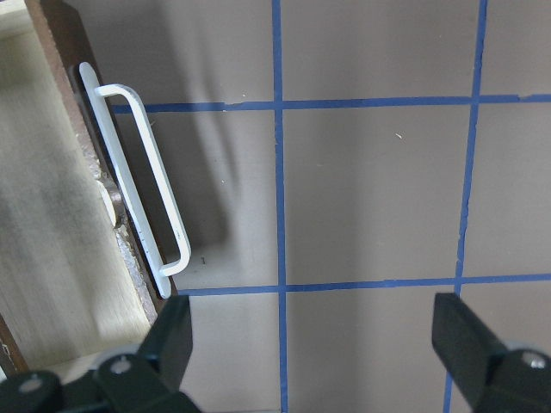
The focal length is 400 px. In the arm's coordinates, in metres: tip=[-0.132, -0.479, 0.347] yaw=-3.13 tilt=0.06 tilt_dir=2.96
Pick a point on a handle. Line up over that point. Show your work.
Handle: at (96, 92)
Spot straight below the gripper: (280, 176)
Offset right in the image ≈ -0.148 m
Offset up in the image ≈ 0.094 m
Image right, in the arm's axes = (cos(yaw), sin(yaw)) = (cos(-3.13), sin(-3.13)) = (-1.000, -0.012)
Image up, in the arm's axes = (-sin(yaw), cos(yaw)) = (0.012, -1.000)
Move = offset right × image right + offset up × image up = -0.148 × (-1.000, -0.012) + 0.094 × (0.012, -1.000) = (0.149, -0.092) m
Goal = tip + move = (-0.132, -0.479) + (0.149, -0.092) = (0.017, -0.571) m
Length of the move = √(0.149² + (-0.092)²) = 0.175 m
Lined up before the move (within 0.02 m)? 0.175 ≥ 0.02, so no
